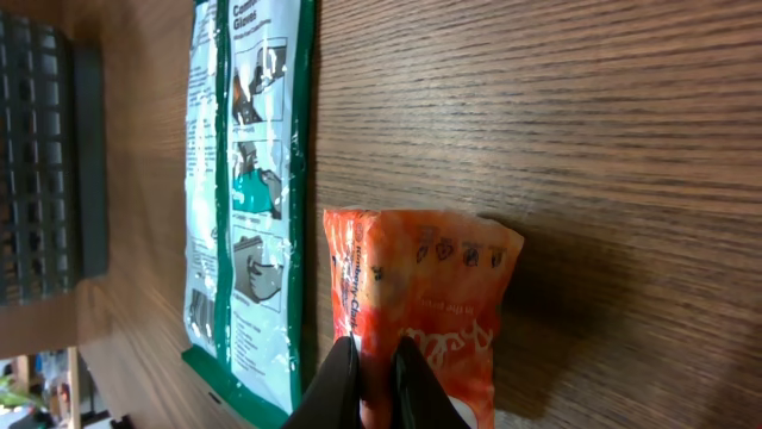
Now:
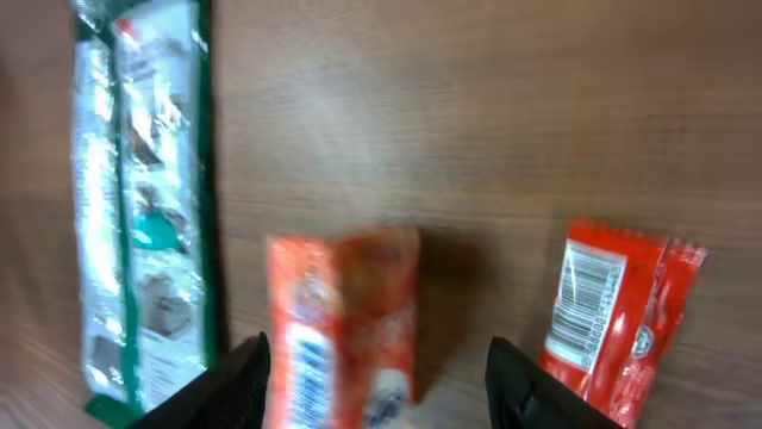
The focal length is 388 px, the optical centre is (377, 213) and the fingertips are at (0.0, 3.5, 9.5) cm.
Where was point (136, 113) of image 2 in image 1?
[243, 70]
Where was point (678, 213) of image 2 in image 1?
out of view
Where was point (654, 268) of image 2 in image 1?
out of view
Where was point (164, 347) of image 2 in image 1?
[252, 311]
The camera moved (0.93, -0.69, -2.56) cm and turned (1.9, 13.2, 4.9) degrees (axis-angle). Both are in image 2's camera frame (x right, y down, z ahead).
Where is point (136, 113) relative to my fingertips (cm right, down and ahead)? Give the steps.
Same point in image 1: (243, 70)
Lens distortion: small
With the camera's turn undone = (243, 70) rotated by (-1.9, -13.2, -4.9) degrees = (121, 86)
Shift in y = 86 - 113 = -27 px
Pixels from centre = 86 - 213 = -127 px
Depth = (focal length × move down - pixels from centre × move ahead) / shift = (388 × (-0.69) - (-127) × (-2.56)) / (-27) = (-267.72 - 325.12) / (-27) = -592.84 / (-27) = 22.0 cm
Right of the camera = (x - centre x) × depth / focal length = (136 - 377) × 22.0 / 388 = -13.7 cm
Down from the camera = (y - centre y) × depth / focal length = (113 - 213) × 22.0 / 388 = -5.7 cm
From the fingertips = (right, down, depth) - fingertips = (-13.7, -5.7, 22.0) - (0.0, 3.5, 9.5) = (-13.7, -9.2, 12.5) cm
Between the fingers? no
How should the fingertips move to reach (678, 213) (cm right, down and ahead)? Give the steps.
Same point in image 1: out of view, so can't triangulate
Estimated depth ≈ 10.4 cm
Right of the camera = (x - centre x) × depth / focal length = (678 - 377) × 10.4 / 388 = 8.1 cm
Down from the camera = (y - centre y) × depth / focal length = (213 - 213) × 10.4 / 388 = 0.0 cm
From the fingertips = (right, down, depth) - fingertips = (8.1, 0.0, 10.4) - (0.0, 3.5, 9.5) = (8.1, -3.5, 0.9) cm
Between the fingers? no
